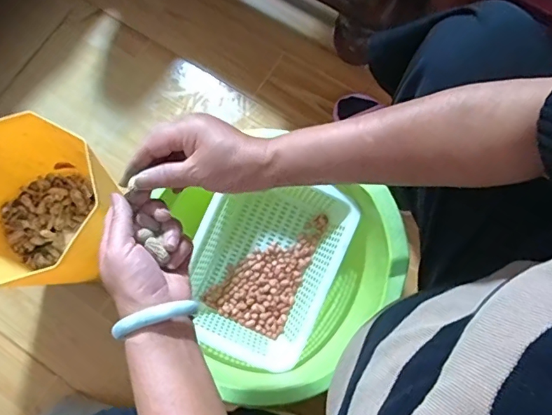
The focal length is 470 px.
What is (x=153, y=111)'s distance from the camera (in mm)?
894

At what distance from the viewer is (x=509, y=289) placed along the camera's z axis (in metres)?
0.284

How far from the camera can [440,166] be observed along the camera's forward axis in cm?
37.2

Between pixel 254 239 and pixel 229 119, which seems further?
pixel 229 119

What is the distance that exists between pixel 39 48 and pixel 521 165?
3.149 ft

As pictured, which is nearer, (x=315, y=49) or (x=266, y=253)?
(x=266, y=253)

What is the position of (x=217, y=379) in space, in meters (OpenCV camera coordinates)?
(-0.082, 0.241, 0.662)

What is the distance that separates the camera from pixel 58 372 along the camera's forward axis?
793mm

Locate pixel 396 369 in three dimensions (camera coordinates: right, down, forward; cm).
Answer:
(9.2, 12.4, 36.1)

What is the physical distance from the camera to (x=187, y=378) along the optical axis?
0.375 meters

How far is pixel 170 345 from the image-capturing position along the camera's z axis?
0.384 meters

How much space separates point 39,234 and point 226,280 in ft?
0.978

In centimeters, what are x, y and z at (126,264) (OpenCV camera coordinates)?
(-12.3, 4.7, 38.9)

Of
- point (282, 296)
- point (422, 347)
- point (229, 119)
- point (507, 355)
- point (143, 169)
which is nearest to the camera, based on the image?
point (507, 355)

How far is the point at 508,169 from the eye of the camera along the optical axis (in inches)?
13.83

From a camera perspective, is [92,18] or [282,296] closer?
[282,296]

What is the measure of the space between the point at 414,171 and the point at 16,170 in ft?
1.957

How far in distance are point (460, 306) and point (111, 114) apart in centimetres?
74.6

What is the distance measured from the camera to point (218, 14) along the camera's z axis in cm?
95.3

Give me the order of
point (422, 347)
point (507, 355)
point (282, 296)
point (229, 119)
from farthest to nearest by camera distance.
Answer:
point (229, 119), point (282, 296), point (422, 347), point (507, 355)

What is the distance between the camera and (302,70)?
0.922 m

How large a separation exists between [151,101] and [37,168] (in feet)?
0.834

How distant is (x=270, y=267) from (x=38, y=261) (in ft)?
1.201
